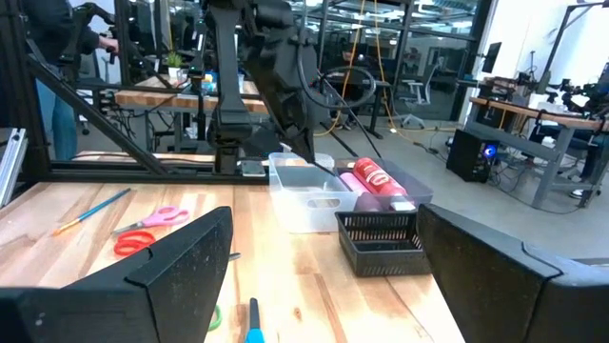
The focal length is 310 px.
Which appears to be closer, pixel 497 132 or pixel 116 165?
pixel 116 165

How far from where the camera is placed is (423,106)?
516.7 centimetres

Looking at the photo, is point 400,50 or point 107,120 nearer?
point 107,120

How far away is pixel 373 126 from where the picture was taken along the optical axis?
5023mm

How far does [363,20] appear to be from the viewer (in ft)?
14.15

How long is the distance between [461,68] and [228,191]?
5.36 metres

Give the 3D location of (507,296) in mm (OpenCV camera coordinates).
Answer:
(47, 29, 71)

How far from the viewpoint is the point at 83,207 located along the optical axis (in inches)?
21.18

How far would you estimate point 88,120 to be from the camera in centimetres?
58.7

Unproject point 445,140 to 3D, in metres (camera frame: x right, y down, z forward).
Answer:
(2.222, -0.468, 4.836)

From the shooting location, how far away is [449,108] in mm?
5222

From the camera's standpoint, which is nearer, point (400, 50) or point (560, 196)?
point (560, 196)

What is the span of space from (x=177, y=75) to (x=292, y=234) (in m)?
1.79

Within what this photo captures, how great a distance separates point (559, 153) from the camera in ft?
9.24

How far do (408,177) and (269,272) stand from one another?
1.144ft

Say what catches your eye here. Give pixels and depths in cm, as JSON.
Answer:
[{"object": "black tray", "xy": [382, 241], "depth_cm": 53.5}]

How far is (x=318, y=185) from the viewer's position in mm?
714

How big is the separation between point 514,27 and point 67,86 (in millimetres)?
5309
